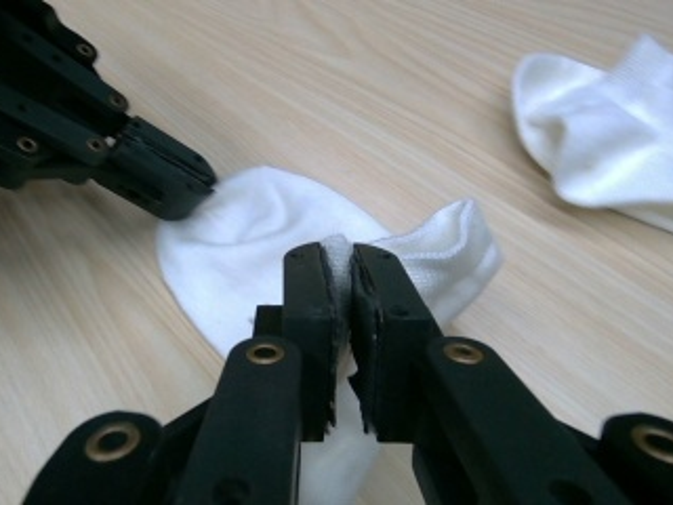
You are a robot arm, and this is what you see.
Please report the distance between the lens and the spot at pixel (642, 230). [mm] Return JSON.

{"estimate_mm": 193}

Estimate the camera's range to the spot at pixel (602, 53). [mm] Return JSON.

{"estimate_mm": 254}

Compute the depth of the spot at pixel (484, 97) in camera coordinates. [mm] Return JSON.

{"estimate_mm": 233}

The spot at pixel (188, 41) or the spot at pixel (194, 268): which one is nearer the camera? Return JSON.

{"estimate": "spot at pixel (194, 268)"}

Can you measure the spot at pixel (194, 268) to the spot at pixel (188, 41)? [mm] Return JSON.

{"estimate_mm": 157}

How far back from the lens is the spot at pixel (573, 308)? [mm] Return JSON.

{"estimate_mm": 173}

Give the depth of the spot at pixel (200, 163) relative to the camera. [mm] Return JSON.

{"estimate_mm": 179}

